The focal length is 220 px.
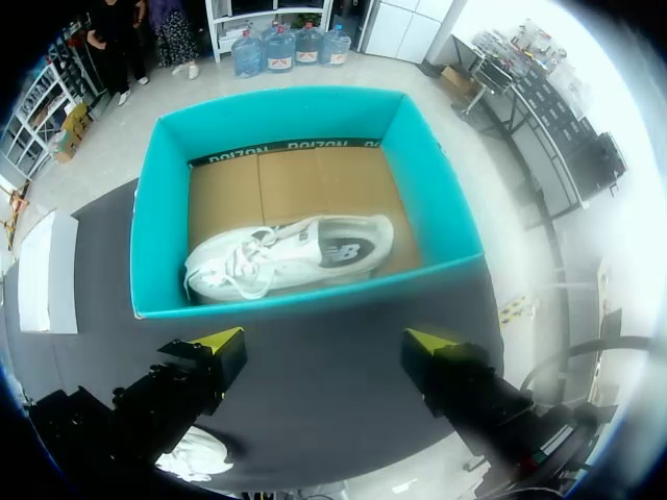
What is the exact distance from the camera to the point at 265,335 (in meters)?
0.312

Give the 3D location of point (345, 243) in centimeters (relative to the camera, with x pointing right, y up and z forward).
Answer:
(2.5, 1.2, 29.8)

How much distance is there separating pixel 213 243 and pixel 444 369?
0.964ft

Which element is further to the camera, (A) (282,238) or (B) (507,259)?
(B) (507,259)

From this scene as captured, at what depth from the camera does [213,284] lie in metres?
0.256

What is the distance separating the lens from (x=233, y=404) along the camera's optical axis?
27.3 cm

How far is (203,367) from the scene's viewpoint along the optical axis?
2.49 inches

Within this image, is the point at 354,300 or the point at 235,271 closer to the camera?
the point at 235,271

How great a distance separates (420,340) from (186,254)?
0.350 meters

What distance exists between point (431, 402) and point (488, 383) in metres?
0.027

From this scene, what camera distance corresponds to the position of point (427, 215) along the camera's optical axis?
32.7 cm

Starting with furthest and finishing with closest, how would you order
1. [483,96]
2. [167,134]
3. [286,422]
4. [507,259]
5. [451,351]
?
[483,96]
[507,259]
[286,422]
[167,134]
[451,351]

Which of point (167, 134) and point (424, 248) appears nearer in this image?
point (167, 134)

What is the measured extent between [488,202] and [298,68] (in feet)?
6.894

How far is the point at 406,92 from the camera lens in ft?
5.407

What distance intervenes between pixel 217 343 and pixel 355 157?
1.335ft

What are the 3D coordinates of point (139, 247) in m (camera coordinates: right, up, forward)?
(-0.206, 0.005, 0.177)

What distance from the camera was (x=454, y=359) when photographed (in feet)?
0.209

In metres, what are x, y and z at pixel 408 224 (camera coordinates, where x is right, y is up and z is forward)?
(0.149, 0.051, 0.384)

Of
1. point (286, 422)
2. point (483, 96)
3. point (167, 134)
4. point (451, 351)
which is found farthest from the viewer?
point (483, 96)

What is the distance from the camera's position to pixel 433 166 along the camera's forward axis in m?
0.283

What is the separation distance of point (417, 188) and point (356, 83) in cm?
189.3

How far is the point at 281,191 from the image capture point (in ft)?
1.211
